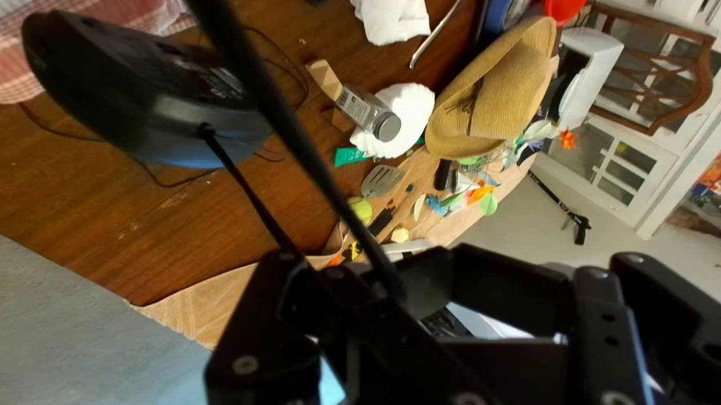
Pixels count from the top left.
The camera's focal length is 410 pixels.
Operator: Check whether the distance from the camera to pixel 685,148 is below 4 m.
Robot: Yes.
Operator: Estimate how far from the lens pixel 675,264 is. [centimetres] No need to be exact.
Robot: Approximately 203 cm.
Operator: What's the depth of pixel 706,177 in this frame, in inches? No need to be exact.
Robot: Approximately 72 in.
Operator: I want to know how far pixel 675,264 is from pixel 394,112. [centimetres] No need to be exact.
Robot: Approximately 208 cm.
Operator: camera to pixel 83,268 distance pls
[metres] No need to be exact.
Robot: Approximately 0.55 m.
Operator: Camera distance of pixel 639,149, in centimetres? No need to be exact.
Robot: Approximately 195 cm.
